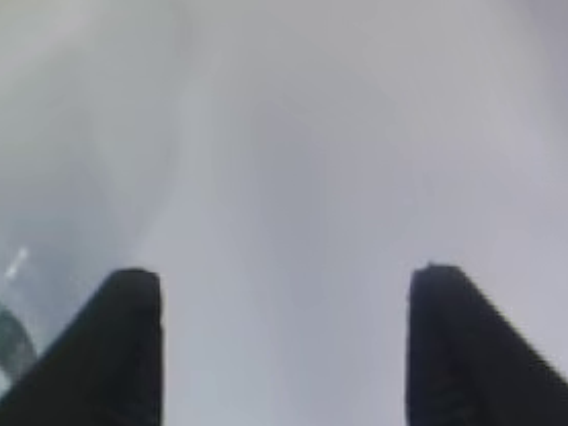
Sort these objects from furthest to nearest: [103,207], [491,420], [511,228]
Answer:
[511,228]
[103,207]
[491,420]

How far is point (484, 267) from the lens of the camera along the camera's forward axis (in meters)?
0.331

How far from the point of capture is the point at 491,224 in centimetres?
33.1

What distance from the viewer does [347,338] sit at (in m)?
0.325

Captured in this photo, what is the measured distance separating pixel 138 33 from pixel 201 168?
4.6 centimetres

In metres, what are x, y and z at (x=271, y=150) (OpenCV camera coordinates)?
(-0.004, -0.019, 0.316)

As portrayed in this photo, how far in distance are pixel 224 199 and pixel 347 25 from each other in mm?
68

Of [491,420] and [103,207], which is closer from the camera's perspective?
[491,420]

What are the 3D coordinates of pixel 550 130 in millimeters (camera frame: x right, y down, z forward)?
(87, -27, 332)

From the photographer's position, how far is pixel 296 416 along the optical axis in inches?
12.75

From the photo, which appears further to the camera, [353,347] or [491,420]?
[353,347]

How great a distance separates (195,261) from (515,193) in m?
0.106

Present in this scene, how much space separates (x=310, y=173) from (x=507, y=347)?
221 millimetres

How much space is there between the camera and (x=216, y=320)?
31.7 centimetres

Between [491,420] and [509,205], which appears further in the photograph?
[509,205]

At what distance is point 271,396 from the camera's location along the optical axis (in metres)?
0.322

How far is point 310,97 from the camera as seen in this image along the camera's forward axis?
0.317 m

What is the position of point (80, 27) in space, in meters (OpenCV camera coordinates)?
(-0.062, -0.056, 0.302)

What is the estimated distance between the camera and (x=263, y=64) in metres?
0.313

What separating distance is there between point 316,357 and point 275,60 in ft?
0.307

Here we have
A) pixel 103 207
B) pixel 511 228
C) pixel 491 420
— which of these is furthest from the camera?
pixel 511 228

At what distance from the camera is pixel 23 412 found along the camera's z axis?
0.088m

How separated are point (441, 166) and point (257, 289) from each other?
0.071 metres
